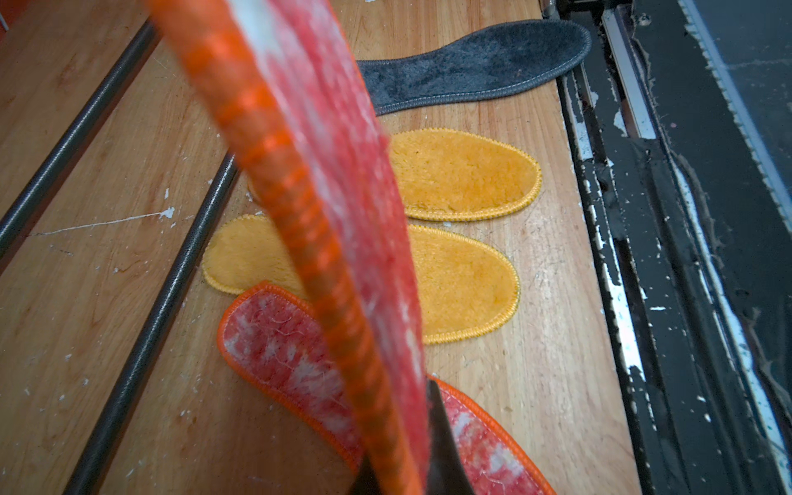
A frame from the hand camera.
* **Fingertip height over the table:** 3.6in
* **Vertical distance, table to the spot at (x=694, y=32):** 0.0in
